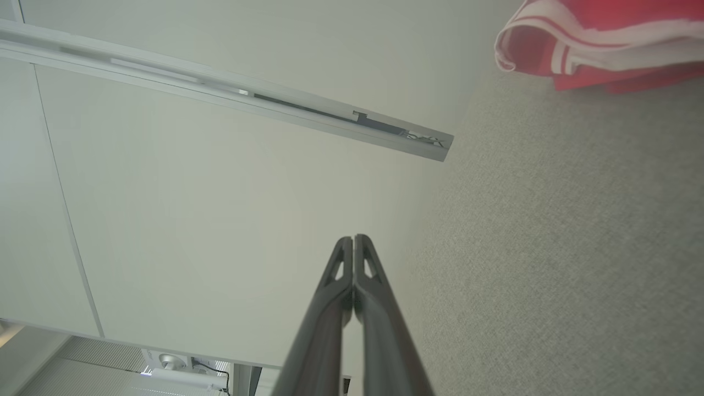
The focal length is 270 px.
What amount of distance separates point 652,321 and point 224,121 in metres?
0.749

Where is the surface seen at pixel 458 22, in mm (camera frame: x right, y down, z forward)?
(224, -411, 553)

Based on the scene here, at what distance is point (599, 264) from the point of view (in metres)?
0.150

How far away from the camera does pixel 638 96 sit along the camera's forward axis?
14.7 centimetres

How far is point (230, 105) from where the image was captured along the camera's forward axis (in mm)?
633

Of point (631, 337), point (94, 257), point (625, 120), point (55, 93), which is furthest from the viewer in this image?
point (94, 257)

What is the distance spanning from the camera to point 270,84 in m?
0.616

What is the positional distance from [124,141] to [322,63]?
20.85 inches

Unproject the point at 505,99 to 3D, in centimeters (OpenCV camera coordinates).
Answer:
(16.5, -13.0, 28.7)

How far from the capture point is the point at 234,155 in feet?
2.258

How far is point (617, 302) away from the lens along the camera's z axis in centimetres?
13.7

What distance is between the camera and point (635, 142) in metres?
0.144

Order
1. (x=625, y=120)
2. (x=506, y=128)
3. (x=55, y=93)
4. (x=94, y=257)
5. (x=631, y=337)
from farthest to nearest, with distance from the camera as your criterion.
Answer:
(x=94, y=257) > (x=55, y=93) > (x=506, y=128) > (x=625, y=120) > (x=631, y=337)

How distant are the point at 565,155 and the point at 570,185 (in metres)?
0.025

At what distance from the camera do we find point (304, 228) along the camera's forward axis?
78.0cm

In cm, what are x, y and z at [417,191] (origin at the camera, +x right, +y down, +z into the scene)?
(17.7, -7.9, 72.7)

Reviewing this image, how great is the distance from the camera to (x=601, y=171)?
0.160 meters

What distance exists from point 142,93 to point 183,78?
11.1 cm

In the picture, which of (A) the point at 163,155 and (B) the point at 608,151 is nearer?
(B) the point at 608,151

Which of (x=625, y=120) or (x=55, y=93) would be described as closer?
(x=625, y=120)

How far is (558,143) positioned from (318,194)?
58.9 cm

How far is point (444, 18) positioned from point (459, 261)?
1.744 ft
